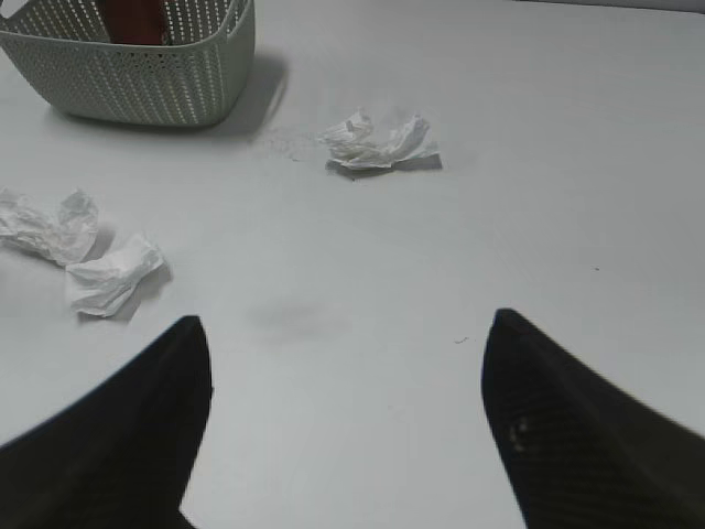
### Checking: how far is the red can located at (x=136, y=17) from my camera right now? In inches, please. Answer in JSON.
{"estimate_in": 20.8}

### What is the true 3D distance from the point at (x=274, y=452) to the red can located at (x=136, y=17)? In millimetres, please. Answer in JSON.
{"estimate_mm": 432}

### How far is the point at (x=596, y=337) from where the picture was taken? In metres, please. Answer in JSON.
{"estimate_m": 0.362}

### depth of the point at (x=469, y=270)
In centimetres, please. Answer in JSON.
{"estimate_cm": 39.8}

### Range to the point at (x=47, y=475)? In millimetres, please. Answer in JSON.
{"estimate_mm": 65}

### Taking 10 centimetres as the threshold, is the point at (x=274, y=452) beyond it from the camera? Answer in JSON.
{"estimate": true}

